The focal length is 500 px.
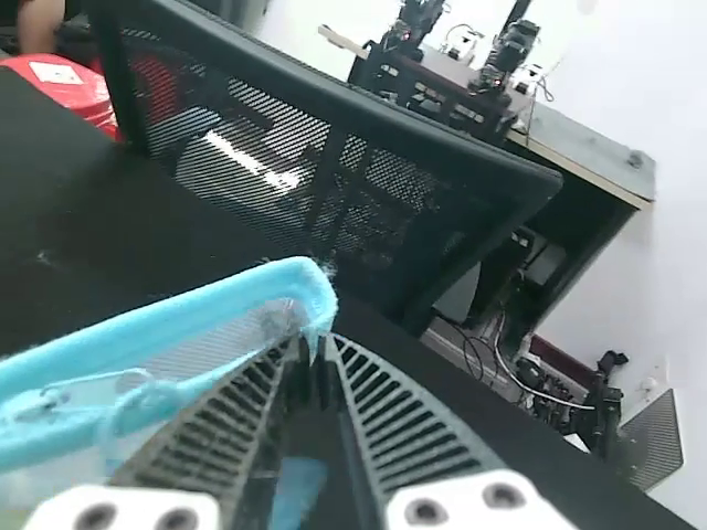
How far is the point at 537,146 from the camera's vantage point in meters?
1.247

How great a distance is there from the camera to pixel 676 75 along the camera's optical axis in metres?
1.337

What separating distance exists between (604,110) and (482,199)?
1256 mm

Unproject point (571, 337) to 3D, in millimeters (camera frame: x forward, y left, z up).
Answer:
(1561, -652, -225)

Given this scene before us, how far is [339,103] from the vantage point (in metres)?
0.420

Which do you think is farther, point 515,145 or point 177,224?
point 515,145

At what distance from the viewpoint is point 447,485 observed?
0.258 feet

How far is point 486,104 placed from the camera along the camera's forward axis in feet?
3.515

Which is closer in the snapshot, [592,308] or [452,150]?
[452,150]

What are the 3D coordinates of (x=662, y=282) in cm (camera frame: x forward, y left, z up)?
(135.8, -81.2, -4.5)

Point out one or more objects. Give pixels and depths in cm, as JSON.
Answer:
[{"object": "white wall", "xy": [663, 221], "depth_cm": 134.6}]

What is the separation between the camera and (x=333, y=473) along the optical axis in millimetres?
339

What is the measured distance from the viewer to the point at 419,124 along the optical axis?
0.412m

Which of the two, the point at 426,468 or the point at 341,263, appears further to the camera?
the point at 341,263

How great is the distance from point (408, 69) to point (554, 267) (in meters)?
0.717

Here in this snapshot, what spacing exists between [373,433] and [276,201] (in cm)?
46.8

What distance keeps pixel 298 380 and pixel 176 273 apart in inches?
12.95

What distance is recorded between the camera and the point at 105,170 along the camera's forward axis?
48.4cm
